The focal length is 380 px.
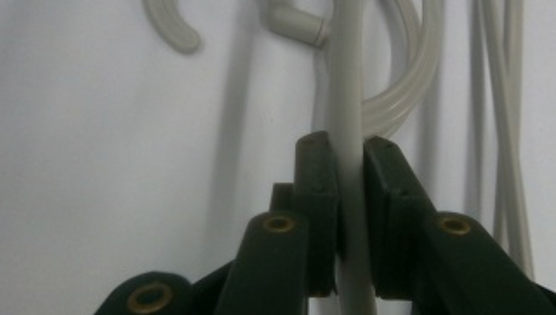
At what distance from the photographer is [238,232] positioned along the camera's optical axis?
154 millimetres

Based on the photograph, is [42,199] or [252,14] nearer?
[42,199]

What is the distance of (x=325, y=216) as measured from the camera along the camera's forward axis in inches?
2.97

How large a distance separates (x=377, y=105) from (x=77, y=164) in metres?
0.128

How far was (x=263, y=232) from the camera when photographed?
0.218 feet

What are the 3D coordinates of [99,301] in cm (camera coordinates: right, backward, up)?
(-6.1, -13.8, -5.0)

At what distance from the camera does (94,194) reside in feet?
0.473

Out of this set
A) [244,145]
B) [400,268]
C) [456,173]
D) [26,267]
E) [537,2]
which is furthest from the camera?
[537,2]

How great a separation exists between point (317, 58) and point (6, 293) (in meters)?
0.149

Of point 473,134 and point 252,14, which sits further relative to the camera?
point 473,134

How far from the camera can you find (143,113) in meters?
0.154

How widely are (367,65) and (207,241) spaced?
11.3 centimetres

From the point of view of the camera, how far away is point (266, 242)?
0.209ft

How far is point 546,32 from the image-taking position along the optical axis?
230mm

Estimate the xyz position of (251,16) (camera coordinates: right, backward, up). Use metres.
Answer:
(-0.012, -0.176, 0.066)

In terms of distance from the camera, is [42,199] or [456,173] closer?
[42,199]

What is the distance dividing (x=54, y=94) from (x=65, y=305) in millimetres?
75

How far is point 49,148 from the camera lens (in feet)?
0.471

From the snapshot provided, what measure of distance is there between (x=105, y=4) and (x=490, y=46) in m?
0.206

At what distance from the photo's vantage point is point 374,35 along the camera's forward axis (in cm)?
19.2

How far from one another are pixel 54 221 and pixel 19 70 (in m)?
0.058

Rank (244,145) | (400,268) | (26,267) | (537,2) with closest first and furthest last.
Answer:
1. (400,268)
2. (26,267)
3. (244,145)
4. (537,2)

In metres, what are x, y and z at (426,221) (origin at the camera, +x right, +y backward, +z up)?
(0.028, -0.069, -0.012)
